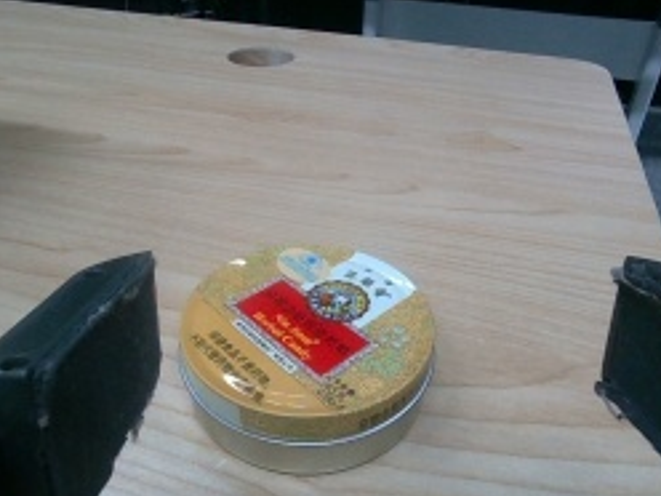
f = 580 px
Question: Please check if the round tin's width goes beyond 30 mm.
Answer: Yep.

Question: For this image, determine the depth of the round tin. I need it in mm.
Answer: The depth is 157 mm.

